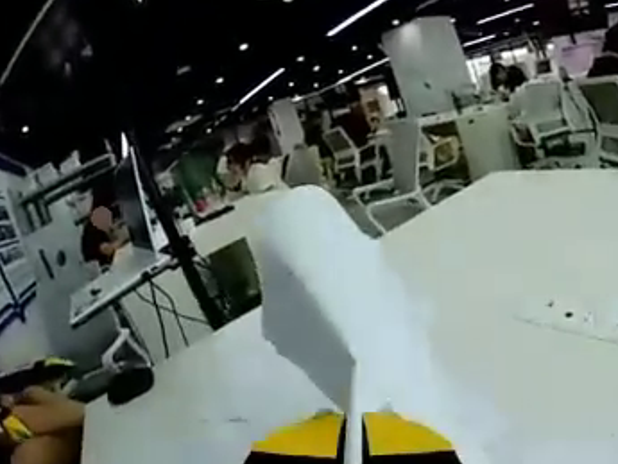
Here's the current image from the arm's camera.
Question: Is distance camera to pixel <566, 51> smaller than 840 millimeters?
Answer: no

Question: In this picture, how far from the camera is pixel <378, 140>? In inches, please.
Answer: about 169.3 inches

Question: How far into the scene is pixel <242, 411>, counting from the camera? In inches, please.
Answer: about 16.6 inches

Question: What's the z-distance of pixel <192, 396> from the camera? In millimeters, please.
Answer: about 492 millimeters

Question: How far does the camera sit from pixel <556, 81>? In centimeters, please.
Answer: about 279.5 centimeters

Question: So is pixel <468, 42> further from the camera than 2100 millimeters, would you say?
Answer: yes

